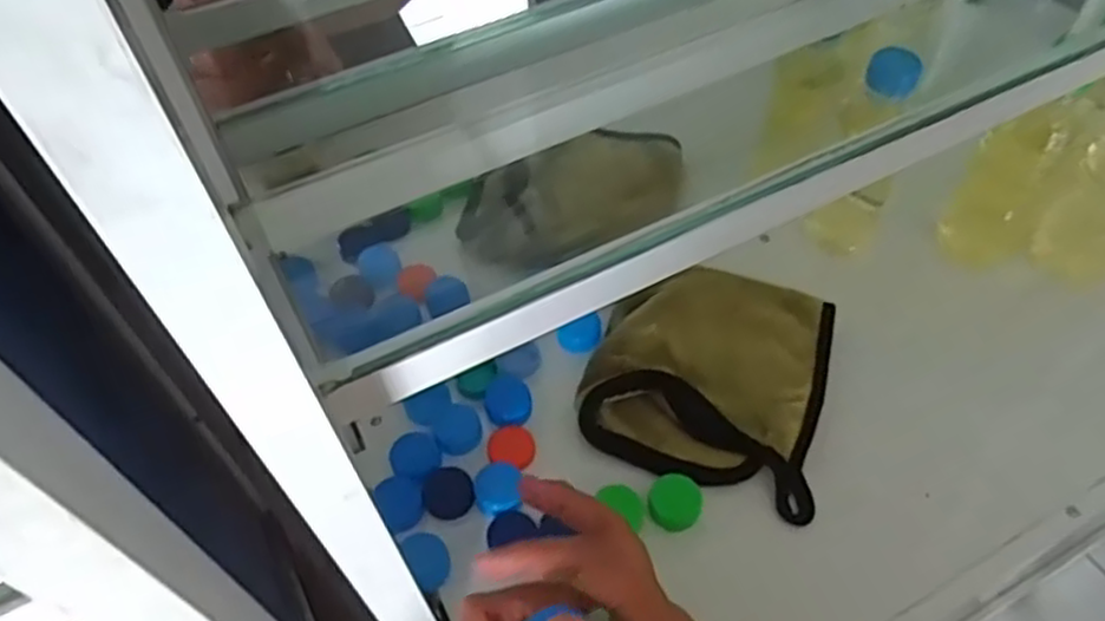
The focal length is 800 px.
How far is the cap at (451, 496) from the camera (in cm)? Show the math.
Endpoints: (448, 466), (448, 520)
Actual span: about 3.4 cm
Span in the image = 520 - 466 = 54 px
Distance from the camera = focal length * actual span / span in the image = 800 * 3.4 / 54 = 50.4 cm
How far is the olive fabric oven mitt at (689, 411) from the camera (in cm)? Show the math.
Endpoints: (603, 337), (819, 417)
Actual span: about 15.4 cm
Span in the image = sqrt((819 - 603)^2 + (417 - 337)^2) = 230 px
Distance from the camera = focal length * actual span / span in the image = 800 * 15.4 / 230 = 53.6 cm
